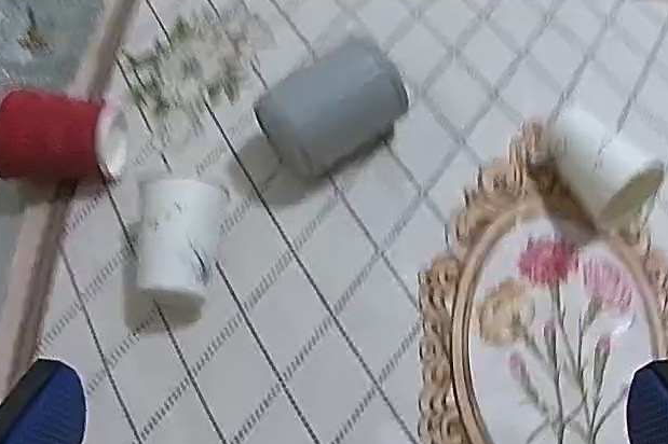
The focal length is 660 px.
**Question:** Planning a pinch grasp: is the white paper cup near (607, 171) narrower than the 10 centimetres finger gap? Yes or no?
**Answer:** Yes.

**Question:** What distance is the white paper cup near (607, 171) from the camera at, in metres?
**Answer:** 0.477 metres.

